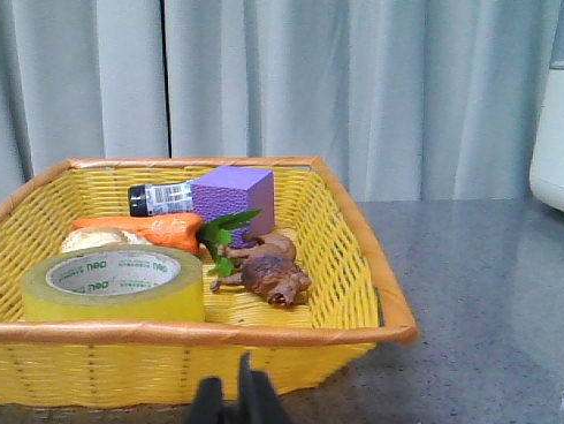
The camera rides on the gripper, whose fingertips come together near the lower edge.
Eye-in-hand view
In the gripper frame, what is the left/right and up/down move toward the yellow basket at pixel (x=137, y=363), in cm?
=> You'd move 4.7 cm left and 7.4 cm down.
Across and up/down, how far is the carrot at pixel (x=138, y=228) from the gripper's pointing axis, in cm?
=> The in-plane displacement from the gripper axis to the carrot at pixel (x=138, y=228) amounts to 8.5 cm left and 8.2 cm down.
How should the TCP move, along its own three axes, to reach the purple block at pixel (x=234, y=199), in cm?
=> It's 0.3 cm right, 5.7 cm down and 41.0 cm forward.
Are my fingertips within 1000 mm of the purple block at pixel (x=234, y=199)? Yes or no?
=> Yes
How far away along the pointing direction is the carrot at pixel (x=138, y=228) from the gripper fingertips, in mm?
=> It's 400 mm.
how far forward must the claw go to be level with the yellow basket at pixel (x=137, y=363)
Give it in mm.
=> Estimated 147 mm.
